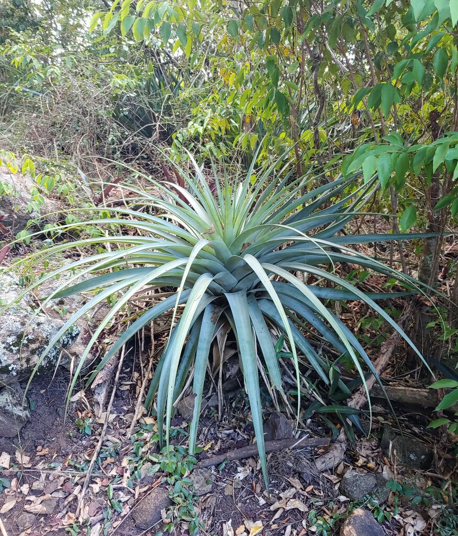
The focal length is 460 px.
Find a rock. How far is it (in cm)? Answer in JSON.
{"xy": [405, 449], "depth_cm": 162.1}
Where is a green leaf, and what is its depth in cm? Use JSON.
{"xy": [249, 369], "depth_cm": 141.7}
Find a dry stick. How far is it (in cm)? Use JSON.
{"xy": [102, 434], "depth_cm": 166.7}
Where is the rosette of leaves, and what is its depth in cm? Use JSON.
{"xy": [233, 281], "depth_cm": 167.9}
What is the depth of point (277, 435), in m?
1.64
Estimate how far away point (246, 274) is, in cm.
167.9
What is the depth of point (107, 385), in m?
1.84
